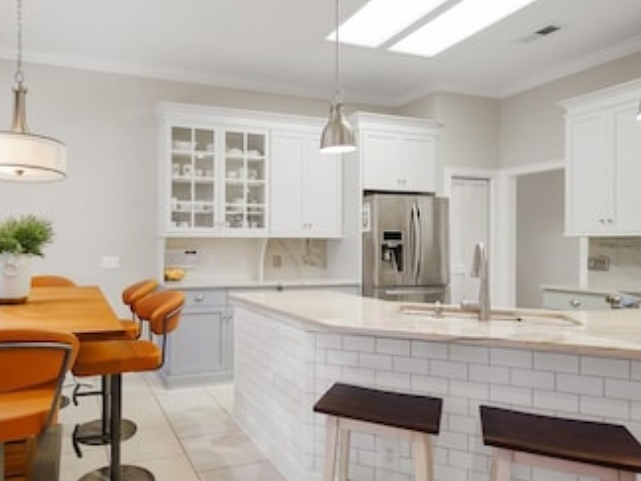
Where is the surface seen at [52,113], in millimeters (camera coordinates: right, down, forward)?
(-2527, -1194, 3765)

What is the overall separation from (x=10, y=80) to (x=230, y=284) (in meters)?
2.74

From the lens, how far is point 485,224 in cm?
568

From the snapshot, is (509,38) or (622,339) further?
(509,38)

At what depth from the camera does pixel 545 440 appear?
1.72m

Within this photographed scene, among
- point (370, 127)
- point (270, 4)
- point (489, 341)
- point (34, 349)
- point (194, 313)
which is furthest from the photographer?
point (370, 127)

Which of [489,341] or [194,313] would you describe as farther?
[194,313]

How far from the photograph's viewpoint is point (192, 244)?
4.53 metres

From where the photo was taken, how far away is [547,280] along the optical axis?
637 cm

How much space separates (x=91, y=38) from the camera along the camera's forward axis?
11.5ft

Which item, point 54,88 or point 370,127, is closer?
point 54,88

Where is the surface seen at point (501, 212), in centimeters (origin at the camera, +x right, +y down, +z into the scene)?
(191, -33, 565)

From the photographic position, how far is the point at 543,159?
208 inches

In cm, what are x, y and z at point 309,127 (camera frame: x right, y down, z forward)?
(-18, -121, 485)

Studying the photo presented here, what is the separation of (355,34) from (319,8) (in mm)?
553

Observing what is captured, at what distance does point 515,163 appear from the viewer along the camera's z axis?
18.2 feet

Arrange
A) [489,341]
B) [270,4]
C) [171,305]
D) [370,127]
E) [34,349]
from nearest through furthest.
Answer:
[34,349] → [489,341] → [171,305] → [270,4] → [370,127]

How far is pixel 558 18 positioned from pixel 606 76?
1029 millimetres

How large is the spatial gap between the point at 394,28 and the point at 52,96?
310cm

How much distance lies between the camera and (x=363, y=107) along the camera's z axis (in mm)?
5608

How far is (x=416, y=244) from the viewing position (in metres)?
4.97

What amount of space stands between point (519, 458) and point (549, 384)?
0.48 meters

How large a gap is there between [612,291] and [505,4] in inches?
95.4
